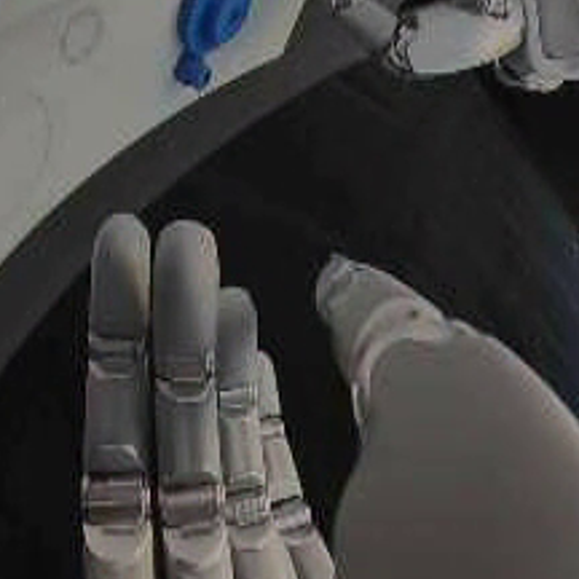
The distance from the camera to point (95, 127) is 21.0cm.
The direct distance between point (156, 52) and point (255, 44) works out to 13.3cm.
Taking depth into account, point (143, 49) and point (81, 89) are 4.4cm apart.
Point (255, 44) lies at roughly 32.5cm from the camera.
